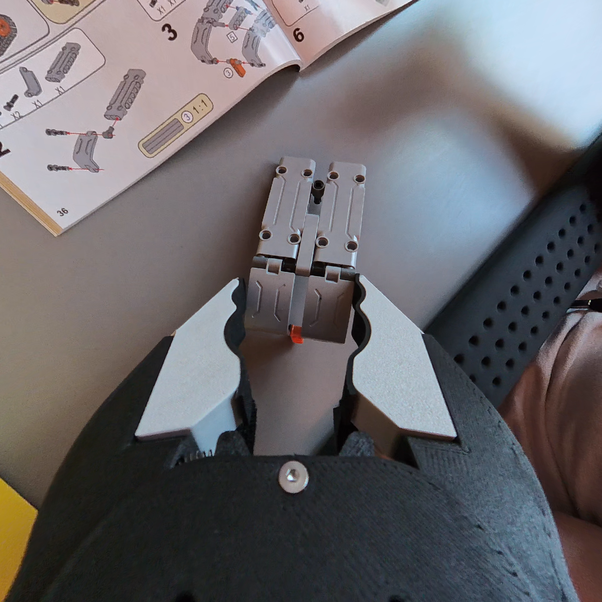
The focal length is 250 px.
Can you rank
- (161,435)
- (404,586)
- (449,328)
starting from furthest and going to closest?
(449,328), (161,435), (404,586)

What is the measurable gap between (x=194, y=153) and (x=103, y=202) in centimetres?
5.7

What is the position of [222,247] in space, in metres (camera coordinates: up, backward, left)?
(0.033, -0.157, 0.049)

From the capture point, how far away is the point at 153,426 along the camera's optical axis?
63 millimetres

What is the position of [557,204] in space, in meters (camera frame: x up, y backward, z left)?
(0.093, -0.244, -0.248)

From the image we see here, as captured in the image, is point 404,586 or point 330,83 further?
point 330,83

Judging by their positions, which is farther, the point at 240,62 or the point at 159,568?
the point at 240,62

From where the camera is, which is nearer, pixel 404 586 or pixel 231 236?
pixel 404 586

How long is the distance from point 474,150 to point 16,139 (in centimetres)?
31.6

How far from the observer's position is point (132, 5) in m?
0.13

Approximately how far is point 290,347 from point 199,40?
0.596ft

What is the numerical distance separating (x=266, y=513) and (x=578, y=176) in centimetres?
39.4

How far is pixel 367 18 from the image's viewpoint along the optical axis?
178 millimetres

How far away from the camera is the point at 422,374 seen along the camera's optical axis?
76 millimetres

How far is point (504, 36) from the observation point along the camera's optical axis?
0.771 ft

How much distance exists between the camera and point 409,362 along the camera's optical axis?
8.0cm

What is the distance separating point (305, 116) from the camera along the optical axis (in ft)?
0.56

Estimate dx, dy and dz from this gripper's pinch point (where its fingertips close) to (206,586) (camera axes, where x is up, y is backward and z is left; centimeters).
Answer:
(-5.7, 11.5, 1.4)

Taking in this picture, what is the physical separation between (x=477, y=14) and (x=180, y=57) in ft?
0.88

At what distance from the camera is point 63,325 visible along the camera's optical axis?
13.1cm

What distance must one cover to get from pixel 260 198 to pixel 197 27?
0.291 feet

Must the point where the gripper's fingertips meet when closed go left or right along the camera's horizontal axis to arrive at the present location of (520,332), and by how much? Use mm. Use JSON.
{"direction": "right", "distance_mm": 195}

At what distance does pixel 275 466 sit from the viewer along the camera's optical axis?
0.05m

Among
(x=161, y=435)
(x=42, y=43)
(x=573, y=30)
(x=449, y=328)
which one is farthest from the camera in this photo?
(x=573, y=30)

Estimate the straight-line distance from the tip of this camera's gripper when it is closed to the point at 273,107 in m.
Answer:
0.11

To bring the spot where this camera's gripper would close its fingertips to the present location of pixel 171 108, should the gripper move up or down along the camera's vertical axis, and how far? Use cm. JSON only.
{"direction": "up", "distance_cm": 9.1}

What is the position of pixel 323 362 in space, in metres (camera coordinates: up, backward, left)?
(-0.045, -0.183, -0.016)
